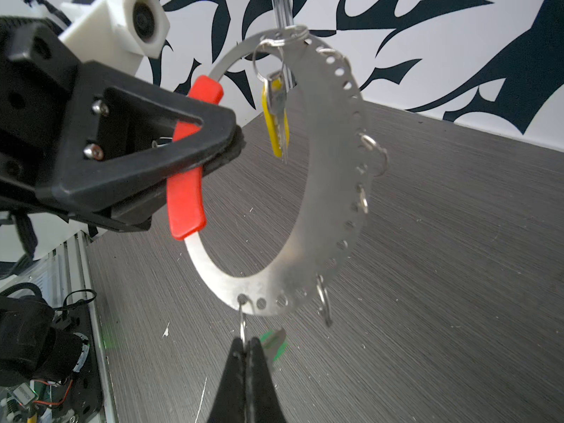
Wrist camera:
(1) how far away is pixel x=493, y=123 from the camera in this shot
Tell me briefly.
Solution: Looking through the camera, pixel x=493, y=123 is about 48.6 cm away.
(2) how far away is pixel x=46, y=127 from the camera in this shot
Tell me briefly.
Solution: Looking through the camera, pixel x=46, y=127 is about 9.1 cm away.
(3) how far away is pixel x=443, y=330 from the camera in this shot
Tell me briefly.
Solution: Looking through the camera, pixel x=443, y=330 is about 30.0 cm away.
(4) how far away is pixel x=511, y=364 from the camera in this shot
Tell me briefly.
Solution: Looking through the camera, pixel x=511, y=364 is about 27.6 cm away.
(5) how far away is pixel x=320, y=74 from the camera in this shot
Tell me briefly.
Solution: Looking through the camera, pixel x=320, y=74 is about 12.0 cm away.
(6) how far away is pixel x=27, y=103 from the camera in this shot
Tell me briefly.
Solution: Looking through the camera, pixel x=27, y=103 is about 8.4 cm away.
